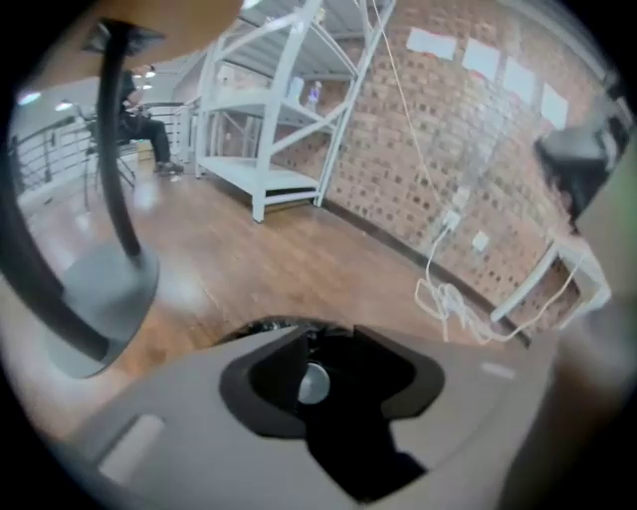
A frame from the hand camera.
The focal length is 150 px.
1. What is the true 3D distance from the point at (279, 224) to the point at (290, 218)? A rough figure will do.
~10 centimeters.
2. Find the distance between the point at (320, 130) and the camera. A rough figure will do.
~86 centimeters.
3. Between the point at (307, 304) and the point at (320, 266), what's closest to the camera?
The point at (307, 304).
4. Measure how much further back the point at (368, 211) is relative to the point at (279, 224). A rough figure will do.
~19 centimeters.
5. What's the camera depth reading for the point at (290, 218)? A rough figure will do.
~82 centimeters.
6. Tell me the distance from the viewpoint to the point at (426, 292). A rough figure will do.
~67 centimeters.
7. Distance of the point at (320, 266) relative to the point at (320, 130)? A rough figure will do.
~92 centimeters.
